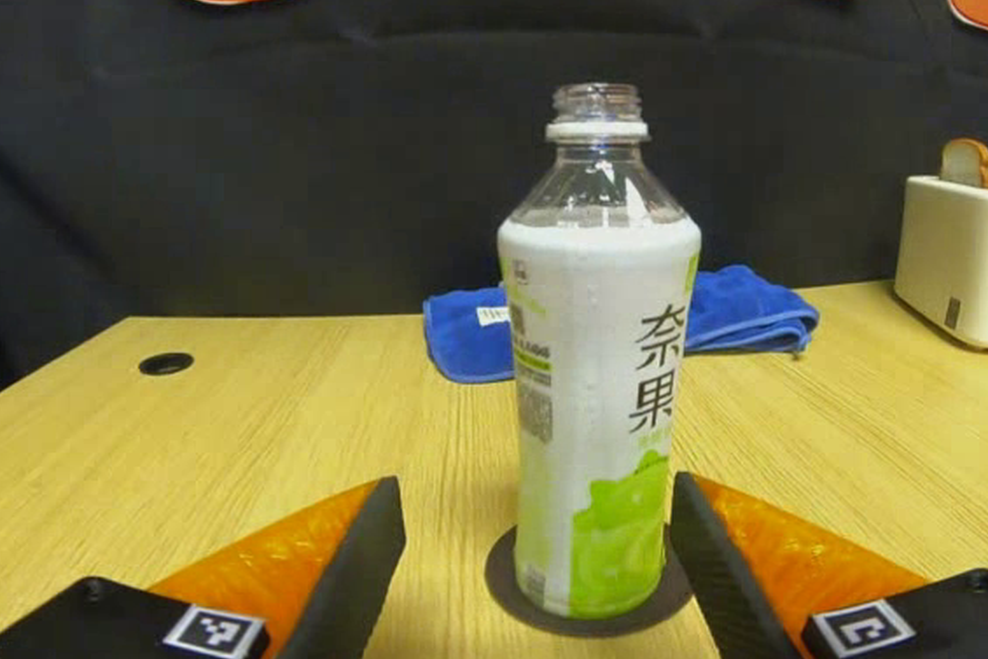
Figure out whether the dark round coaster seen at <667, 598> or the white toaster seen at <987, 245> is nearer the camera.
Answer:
The dark round coaster
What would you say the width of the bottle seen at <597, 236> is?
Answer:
1.9 inches
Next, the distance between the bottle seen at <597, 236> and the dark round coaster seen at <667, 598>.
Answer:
7.2 inches
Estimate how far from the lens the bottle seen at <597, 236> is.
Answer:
5.8 inches
